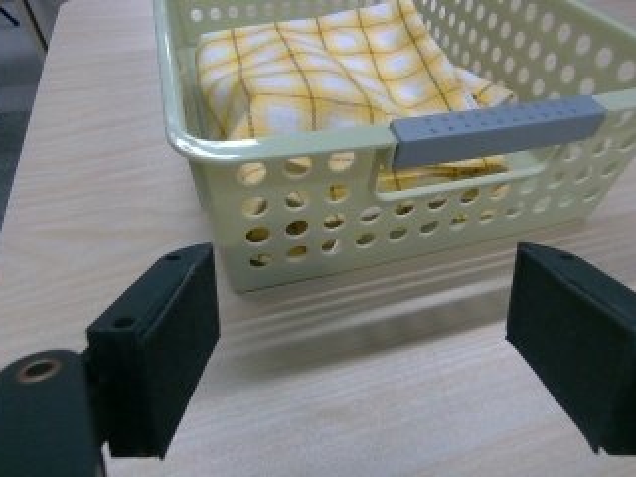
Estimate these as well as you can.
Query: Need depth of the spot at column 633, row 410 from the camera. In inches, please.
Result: approx. 2.6 inches
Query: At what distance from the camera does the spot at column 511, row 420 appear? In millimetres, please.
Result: approx. 154 millimetres
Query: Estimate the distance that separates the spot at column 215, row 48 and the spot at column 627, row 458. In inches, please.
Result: approx. 11.4 inches
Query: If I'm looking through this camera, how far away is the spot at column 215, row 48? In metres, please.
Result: approx. 0.275 metres
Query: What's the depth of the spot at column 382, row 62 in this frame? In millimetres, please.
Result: approx. 277 millimetres
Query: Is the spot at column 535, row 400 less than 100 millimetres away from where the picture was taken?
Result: nope
